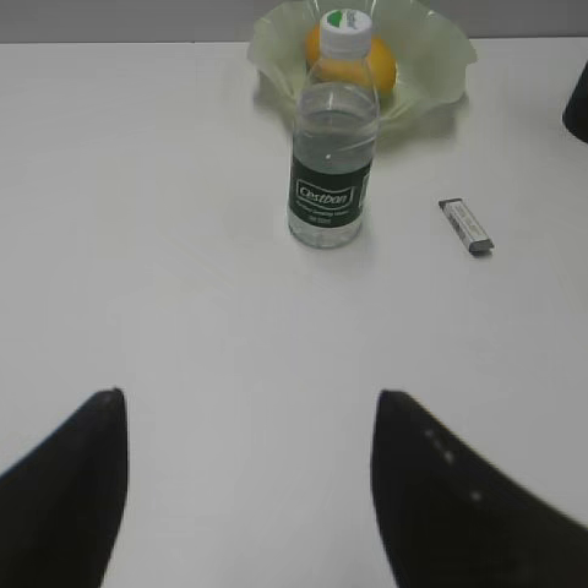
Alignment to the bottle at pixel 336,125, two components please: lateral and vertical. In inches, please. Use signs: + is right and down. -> [2.4, -1.0]
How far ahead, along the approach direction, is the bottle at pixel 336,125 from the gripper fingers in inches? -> 11.9
